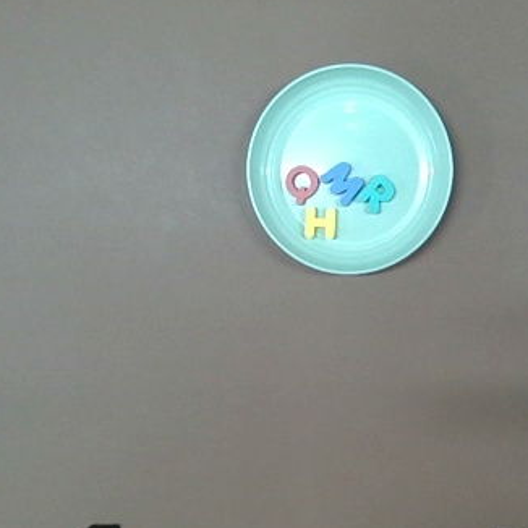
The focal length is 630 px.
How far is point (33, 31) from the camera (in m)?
0.625
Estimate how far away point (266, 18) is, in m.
0.613
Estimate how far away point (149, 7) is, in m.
0.616
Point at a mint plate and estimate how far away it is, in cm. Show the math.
Position in the image: (360, 106)
Opposite edges: (350, 65), (350, 274)
Span in the image = 274 - 65 = 209 px
Real span ≈ 19.9 cm
Depth = focal length * real span / span in the image = 630 * 19.9 / 209 = 60.0 cm
